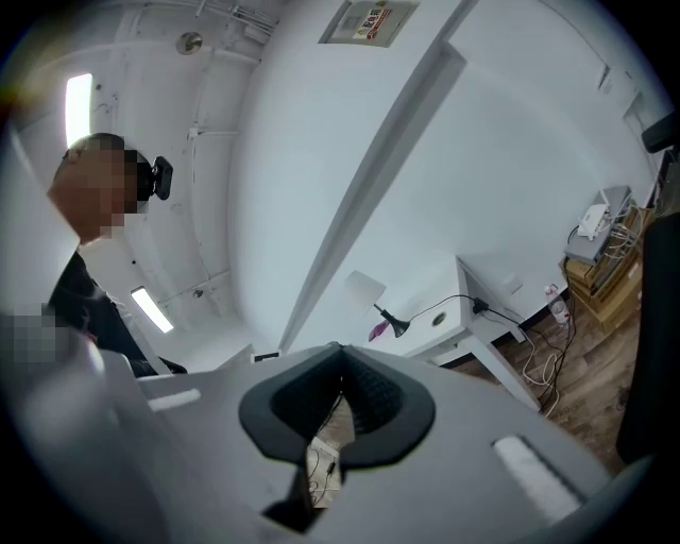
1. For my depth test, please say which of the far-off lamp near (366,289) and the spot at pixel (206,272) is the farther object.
spot at pixel (206,272)
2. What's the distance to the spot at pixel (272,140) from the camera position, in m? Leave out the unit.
0.999
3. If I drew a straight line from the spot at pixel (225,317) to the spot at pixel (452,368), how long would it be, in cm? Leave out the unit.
443.2
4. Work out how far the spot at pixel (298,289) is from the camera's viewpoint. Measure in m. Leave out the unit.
1.474
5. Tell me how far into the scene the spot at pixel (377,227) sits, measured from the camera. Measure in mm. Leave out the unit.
984
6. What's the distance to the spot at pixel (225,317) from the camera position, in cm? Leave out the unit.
333.6
